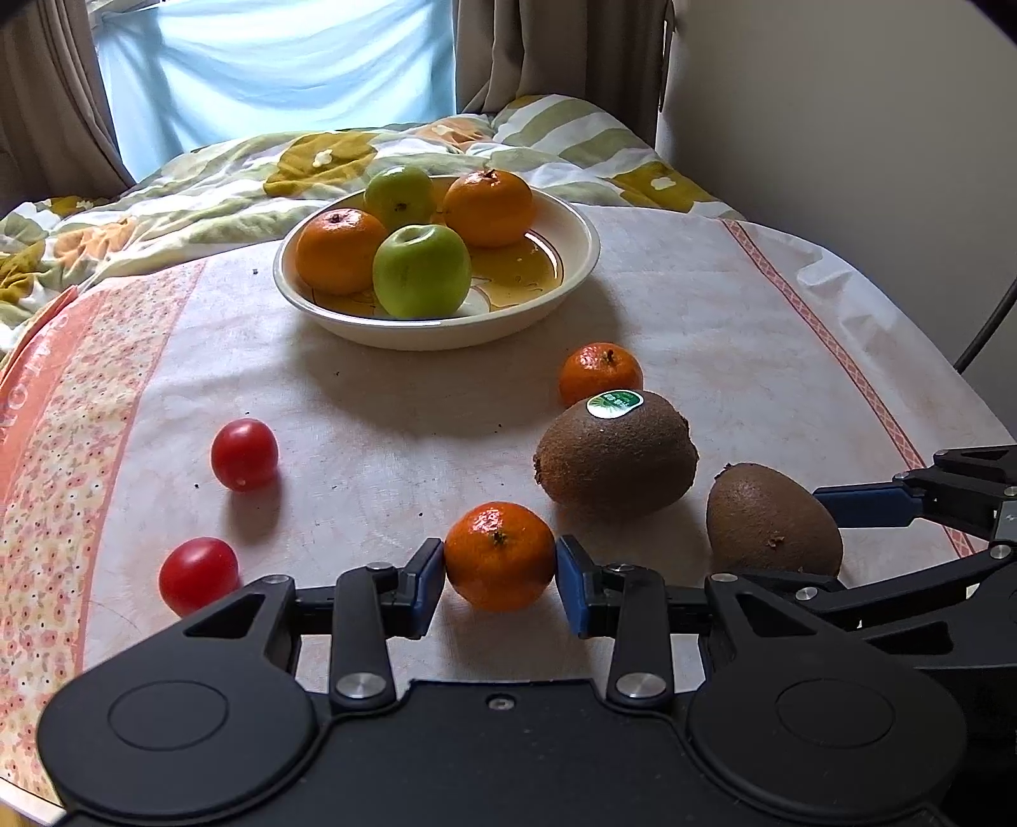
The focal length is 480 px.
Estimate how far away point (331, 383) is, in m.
0.232
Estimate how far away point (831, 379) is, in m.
0.250
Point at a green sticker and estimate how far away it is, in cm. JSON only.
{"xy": [616, 403], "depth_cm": 17.4}
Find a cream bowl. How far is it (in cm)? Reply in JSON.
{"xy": [573, 245], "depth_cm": 28.5}
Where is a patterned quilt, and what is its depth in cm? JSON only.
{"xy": [191, 185], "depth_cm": 85.8}
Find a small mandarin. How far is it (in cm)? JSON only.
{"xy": [499, 555], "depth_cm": 13.5}
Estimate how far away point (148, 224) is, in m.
0.726
